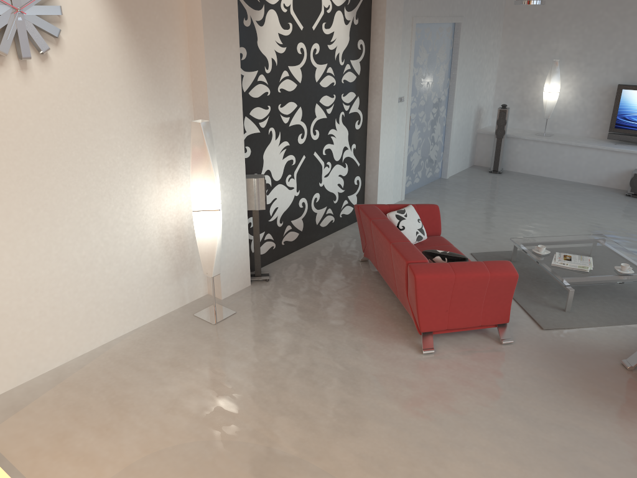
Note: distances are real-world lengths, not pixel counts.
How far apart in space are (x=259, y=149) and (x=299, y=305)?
1.63 meters

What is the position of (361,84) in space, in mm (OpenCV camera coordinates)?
(529, -1884, 6749)

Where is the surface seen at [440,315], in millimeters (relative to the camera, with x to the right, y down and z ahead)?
(1003, 634, 4551)

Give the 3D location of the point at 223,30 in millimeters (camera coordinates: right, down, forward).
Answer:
(-794, -1741, 4615)

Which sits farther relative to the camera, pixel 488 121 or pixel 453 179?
pixel 488 121

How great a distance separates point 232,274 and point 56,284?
1.68 meters

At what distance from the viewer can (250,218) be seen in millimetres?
5722

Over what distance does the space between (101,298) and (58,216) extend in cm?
81

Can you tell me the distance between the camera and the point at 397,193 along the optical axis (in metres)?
8.14

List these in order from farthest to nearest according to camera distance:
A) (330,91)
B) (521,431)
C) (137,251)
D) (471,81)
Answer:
(471,81), (330,91), (137,251), (521,431)

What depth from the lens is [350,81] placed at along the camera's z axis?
6.55 meters

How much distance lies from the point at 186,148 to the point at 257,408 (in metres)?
2.33

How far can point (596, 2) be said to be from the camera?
880 cm

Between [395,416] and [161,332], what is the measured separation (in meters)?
2.19

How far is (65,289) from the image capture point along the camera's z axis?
4247 mm

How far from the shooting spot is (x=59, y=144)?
12.9 feet

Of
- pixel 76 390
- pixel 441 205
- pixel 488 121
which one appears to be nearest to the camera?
pixel 76 390

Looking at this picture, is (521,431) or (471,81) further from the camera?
(471,81)

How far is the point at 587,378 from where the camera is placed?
423cm

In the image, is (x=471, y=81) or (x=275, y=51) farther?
(x=471, y=81)

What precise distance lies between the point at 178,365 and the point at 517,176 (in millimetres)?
7179

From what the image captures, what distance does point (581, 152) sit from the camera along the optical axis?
29.7 feet

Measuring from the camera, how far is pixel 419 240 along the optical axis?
5.71 m
